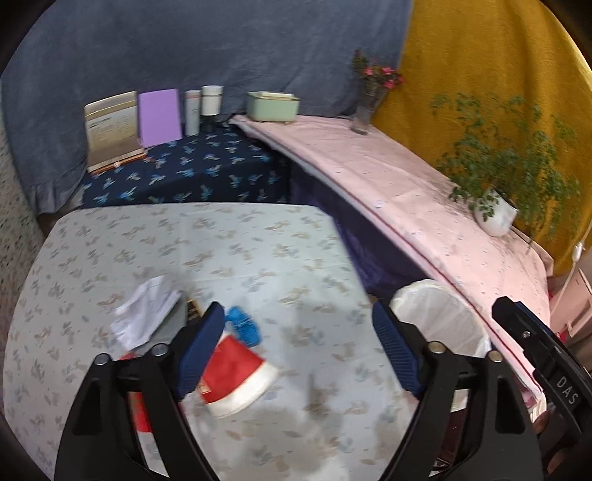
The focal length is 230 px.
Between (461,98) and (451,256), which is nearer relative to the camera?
(451,256)

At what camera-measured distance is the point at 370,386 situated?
0.241 m

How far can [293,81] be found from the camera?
2.846 ft

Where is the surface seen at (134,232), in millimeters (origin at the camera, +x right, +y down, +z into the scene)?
(-309, -15, 353)

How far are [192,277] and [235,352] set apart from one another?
0.153 metres

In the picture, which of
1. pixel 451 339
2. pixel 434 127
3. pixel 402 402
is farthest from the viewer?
pixel 434 127

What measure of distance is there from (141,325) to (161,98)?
2.783 ft

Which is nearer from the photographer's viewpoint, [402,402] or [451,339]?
[402,402]

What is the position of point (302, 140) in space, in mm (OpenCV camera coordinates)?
(18, -340, 727)

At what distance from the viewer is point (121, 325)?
204 mm

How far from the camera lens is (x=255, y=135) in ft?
2.491

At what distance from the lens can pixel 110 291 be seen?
0.258 m

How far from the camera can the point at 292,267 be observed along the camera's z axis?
1.216 ft

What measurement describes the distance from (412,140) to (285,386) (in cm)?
117.8

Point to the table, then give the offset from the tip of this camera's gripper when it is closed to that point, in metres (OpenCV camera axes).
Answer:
[259,244], offset (-0.064, -0.027, 0.261)

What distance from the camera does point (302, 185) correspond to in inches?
33.34

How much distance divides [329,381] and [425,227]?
0.413m

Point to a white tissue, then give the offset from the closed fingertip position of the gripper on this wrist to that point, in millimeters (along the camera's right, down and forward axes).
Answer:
(146,315), offset (-180, 55, 89)

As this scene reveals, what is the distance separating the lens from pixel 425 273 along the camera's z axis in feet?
1.390

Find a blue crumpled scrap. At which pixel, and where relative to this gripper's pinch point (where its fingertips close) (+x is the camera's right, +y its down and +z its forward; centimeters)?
[244,326], offset (-6.5, 7.3, 13.6)
